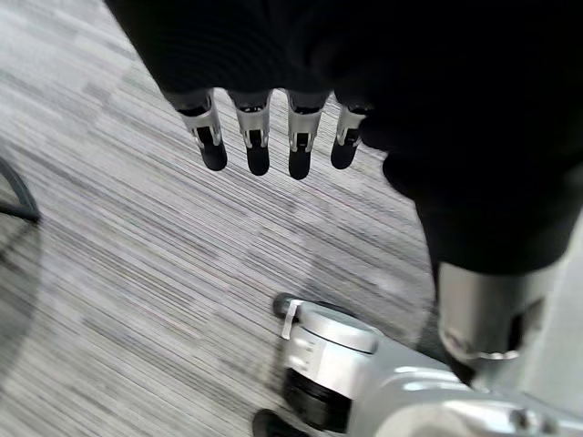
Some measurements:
Prompt: Who's farther from the camera here, the spot at pixel [208, 96] or the spot at pixel [49, 309]?
Response: spot at pixel [49, 309]

Prompt: From this vantage point, how far off is the spot at pixel [271, 290] (centimetres)?
Response: 60.4

Prompt: Is the spot at pixel [277, 221] set back farther from the camera than the spot at pixel [255, 77]? (Y/N)
Response: Y.

